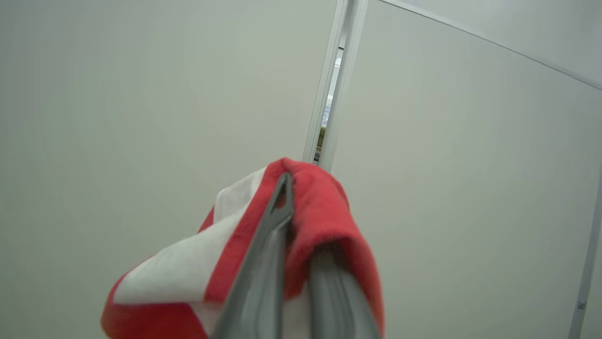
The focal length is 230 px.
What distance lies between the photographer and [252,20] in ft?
1.792

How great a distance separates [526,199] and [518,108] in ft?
0.968

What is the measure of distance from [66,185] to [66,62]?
0.265m

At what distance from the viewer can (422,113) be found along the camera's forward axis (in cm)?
62.5

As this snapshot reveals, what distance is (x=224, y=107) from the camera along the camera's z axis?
1.778ft

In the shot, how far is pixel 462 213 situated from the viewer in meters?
0.671

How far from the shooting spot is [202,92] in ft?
1.744

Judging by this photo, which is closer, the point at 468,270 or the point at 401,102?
the point at 401,102

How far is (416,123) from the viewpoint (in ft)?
2.045

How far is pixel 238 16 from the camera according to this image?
1.772 feet

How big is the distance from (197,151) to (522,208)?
0.988 meters

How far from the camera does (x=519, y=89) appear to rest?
0.680 meters

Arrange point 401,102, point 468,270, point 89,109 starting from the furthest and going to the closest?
point 468,270 > point 401,102 > point 89,109

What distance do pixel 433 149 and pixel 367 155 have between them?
7.82 inches

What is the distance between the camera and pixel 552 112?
711 millimetres

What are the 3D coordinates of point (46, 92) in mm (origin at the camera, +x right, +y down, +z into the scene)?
(-541, -164, 465)

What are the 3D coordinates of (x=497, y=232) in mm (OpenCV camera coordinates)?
(624, 199, 697)

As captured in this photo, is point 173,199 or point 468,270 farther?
point 468,270

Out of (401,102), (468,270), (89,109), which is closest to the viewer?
(89,109)

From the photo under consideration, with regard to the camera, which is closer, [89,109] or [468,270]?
[89,109]

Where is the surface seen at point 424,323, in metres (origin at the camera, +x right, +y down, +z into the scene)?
(0.376, 0.459, 0.666)

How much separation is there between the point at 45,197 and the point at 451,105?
102.0 cm

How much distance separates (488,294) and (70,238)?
45.36 inches
